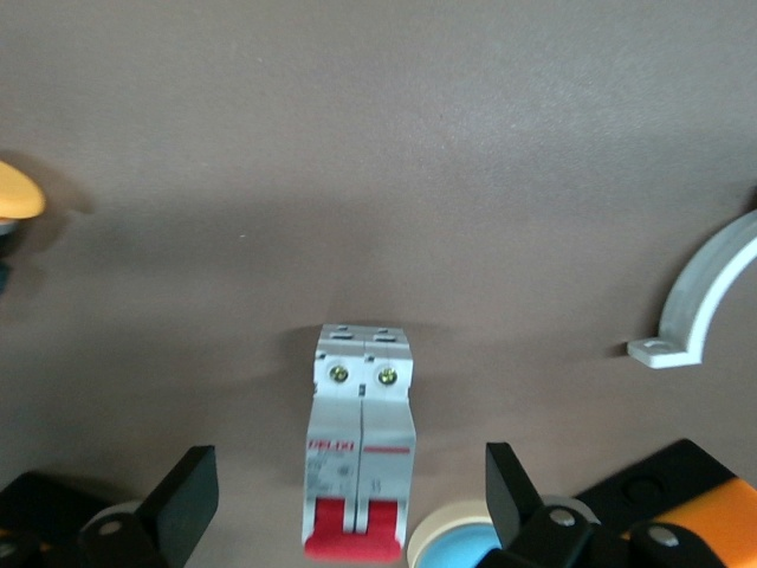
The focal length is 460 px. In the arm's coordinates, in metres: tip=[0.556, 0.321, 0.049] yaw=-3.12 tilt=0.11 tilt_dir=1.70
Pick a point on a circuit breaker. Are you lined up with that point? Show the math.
Circuit breaker: pixel (360, 475)
Spot straight below the gripper: (351, 452)
Offset right in the image ≈ 0.003 m
Offset up in the image ≈ 0.000 m
Image right, in the arm's axes = (cos(yaw), sin(yaw)) = (cos(-3.12), sin(-3.12)) = (-1.000, -0.022)
Image up, in the arm's axes = (-sin(yaw), cos(yaw)) = (0.022, -1.000)
Move = offset right * image right + offset up * image up = 0.003 * (-1.000, -0.022) + 0.000 * (0.022, -1.000) = (-0.003, 0.000) m
Goal = tip + move = (0.556, 0.321) + (-0.003, 0.000) = (0.553, 0.321) m
Distance to move = sqrt((-0.003)^2 + 0.000^2) = 0.003 m
Lined up (within 0.02 m)? 0.003 < 0.02, so yes
